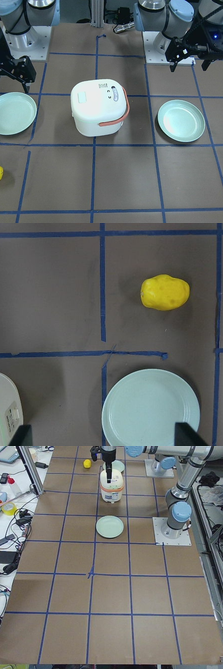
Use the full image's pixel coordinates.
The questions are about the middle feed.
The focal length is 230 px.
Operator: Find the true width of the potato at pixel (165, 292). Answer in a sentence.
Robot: The potato at pixel (165, 292) is roughly 65 mm across.
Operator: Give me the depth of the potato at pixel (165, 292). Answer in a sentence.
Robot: From the viewpoint of this photo, the potato at pixel (165, 292) is 419 mm away.
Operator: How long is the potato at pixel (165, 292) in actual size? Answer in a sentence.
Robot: At its longest, the potato at pixel (165, 292) measures roughly 92 mm.
